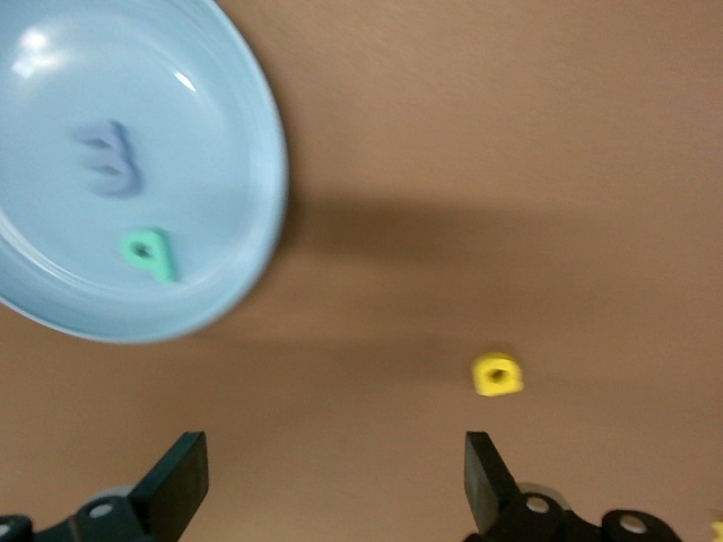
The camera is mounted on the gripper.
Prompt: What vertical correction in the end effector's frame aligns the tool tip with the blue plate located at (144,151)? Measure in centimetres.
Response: Up: 12.1cm

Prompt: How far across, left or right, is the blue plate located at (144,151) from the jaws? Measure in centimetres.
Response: Left: 10.6cm

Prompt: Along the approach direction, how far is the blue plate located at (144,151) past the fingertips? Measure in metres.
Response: About 0.075m

